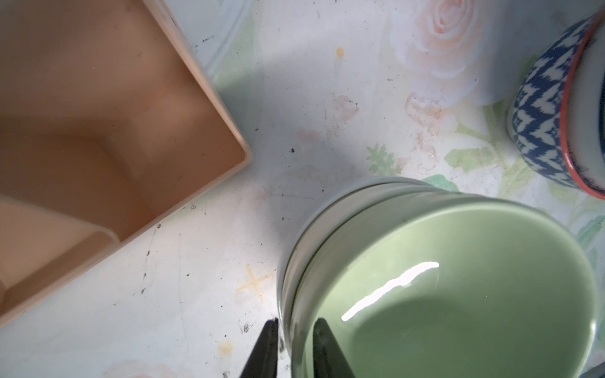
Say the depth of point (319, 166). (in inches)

approximately 6.5 in

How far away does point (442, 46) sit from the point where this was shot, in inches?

approximately 6.3 in

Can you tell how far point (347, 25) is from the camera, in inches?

approximately 5.9 in

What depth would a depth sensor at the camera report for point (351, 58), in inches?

approximately 6.0 in

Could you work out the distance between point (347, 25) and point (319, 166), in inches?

approximately 3.7 in

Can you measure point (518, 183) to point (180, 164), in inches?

approximately 11.2 in

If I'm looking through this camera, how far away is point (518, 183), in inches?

approximately 7.5 in

